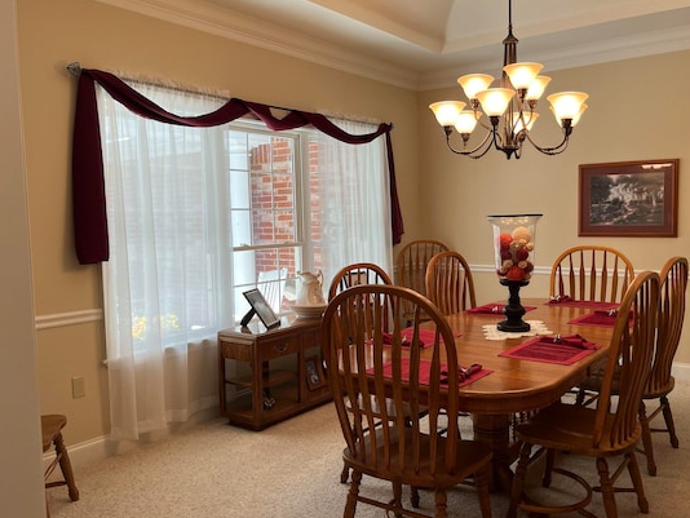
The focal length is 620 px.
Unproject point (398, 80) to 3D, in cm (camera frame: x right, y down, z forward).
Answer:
(48, -161, 558)

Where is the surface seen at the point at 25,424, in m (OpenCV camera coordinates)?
(-0.84, 0.44, 1.65)

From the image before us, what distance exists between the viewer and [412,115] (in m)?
5.82

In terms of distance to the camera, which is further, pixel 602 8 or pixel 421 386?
pixel 602 8

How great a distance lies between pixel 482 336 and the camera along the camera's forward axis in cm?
293

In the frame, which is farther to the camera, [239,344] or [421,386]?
[239,344]

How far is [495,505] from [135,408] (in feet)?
6.53

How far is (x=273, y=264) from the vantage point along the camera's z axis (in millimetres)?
4520

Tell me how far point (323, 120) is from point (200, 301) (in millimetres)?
1682

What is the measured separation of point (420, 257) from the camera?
5795 millimetres

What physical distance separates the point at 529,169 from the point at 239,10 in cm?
270

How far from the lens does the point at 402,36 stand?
15.1ft

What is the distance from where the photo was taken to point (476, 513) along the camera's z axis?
8.88ft

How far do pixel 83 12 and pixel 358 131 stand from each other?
7.76 ft

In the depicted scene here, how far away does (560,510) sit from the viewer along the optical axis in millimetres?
2347

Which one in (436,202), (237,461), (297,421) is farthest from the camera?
(436,202)

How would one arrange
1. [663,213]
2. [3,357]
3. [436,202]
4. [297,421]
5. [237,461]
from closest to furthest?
[3,357], [237,461], [297,421], [663,213], [436,202]

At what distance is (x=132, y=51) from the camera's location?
3506 millimetres

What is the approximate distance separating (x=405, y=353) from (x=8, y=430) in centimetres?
148

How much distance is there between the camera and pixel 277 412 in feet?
12.8

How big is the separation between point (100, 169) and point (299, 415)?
1944mm

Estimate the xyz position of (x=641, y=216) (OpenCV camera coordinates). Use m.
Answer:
(2.28, -0.33, 4.75)

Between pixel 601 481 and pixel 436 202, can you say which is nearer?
pixel 601 481
